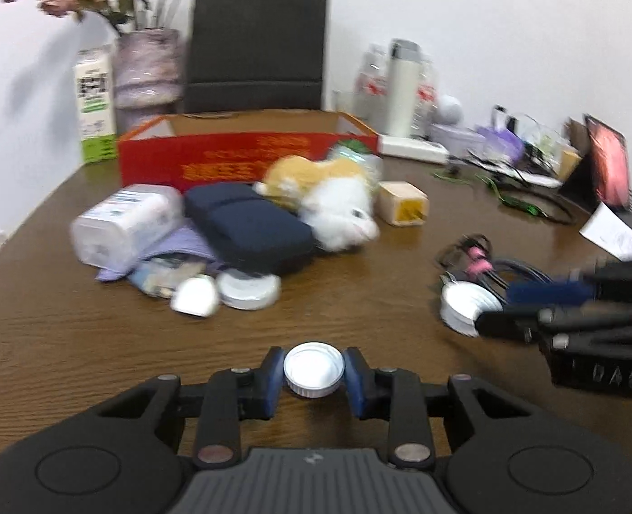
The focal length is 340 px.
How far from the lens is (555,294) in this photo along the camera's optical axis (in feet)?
0.536

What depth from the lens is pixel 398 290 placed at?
0.241 m

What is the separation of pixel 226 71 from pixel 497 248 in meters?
0.528

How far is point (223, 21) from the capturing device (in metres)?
0.485

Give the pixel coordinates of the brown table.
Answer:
(71, 353)

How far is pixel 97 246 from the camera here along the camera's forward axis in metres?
0.223

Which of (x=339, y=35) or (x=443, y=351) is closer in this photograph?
(x=443, y=351)

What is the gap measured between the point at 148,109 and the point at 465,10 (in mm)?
804

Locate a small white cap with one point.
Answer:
(314,370)

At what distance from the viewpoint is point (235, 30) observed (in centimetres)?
50.1

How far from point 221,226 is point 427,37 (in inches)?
30.28

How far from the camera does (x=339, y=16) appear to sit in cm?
61.4

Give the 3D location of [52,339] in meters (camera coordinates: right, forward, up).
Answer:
(-0.177, 0.169, -0.052)

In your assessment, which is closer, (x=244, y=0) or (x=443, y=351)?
(x=443, y=351)

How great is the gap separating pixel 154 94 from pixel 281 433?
1.916 ft

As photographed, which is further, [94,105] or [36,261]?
[94,105]

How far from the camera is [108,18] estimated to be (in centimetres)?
39.1

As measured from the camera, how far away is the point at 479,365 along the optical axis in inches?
7.07

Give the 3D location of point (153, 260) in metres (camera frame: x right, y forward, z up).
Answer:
(-0.118, 0.226, -0.001)
